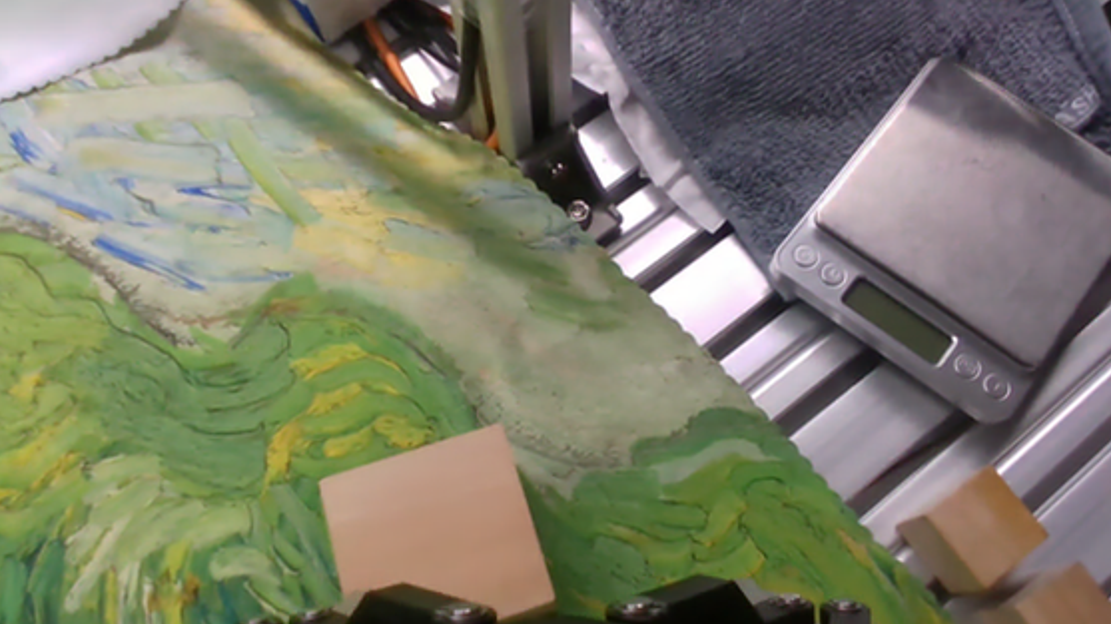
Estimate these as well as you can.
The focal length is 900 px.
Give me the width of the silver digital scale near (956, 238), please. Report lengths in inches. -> Probably around 4.0 in.
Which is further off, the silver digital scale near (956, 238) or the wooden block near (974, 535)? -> Probably the silver digital scale.
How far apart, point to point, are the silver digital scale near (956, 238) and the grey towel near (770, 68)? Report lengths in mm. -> About 103 mm apart.
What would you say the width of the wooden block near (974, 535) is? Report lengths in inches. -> It measures about 1.6 in.
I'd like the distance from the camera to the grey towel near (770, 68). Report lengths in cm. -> Approximately 38.1 cm.
